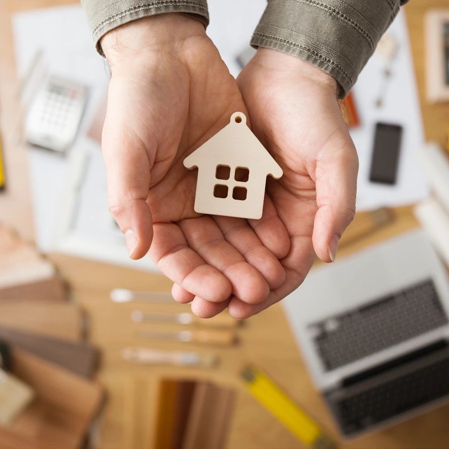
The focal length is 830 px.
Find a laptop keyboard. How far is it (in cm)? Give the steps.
Pixel: (378, 325)
Opposite edges: (317, 349), (440, 302)
Apparent span = sqrt((440 - 317)^2 + (349 - 302)^2) = 132 px
Actual span ≈ 26.2 cm
Depth = focal length * actual span / apparent span = 830 * 26.2 / 132 = 164.7 cm
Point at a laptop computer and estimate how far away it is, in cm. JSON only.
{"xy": [386, 335], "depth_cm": 164.3}
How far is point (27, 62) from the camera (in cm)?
171.5
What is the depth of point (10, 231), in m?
1.70
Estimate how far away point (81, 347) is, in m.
1.67
